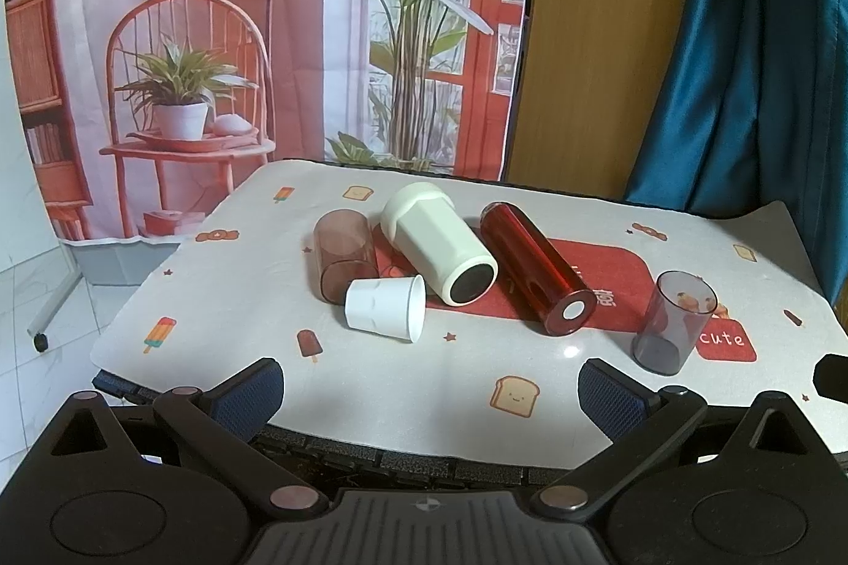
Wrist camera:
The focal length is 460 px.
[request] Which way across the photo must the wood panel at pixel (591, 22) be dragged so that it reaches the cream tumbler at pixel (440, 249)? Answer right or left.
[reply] left
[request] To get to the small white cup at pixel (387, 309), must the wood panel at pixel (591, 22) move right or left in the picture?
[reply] left
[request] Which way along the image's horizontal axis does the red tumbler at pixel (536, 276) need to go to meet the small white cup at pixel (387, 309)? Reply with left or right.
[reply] left
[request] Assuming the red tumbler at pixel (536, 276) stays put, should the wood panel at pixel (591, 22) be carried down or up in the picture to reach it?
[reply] down
